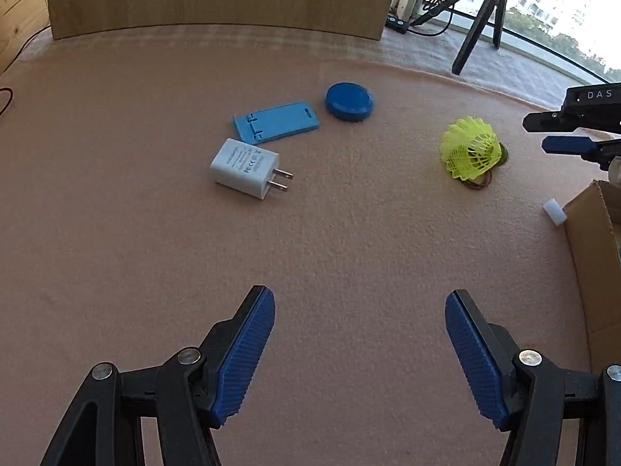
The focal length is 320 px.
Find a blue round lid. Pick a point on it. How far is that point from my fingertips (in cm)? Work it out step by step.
Where the fingertips would meet: pixel (358, 286), depth ≈ 13.1 cm
Blue round lid: pixel (349, 101), depth ≈ 31.1 cm
Ahead = object depth − fingertip depth = 31.1 − 13.1 = 18.0 cm
Right of the fingertips ≈ -0.9 cm
Down from the fingertips ≈ -13.5 cm
Straight-line distance = √(ahead² + right² + down²) = √(18.0² + (-0.9)² + (-13.5)²) = 22.5 cm
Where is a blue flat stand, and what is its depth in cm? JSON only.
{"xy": [277, 121], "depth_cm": 28.5}
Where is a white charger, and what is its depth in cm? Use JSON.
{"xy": [246, 168], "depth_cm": 23.0}
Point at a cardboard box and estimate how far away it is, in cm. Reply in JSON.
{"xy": [594, 236], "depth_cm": 26.5}
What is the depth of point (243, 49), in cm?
34.1
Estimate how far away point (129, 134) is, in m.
0.245
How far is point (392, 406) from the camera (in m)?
0.187
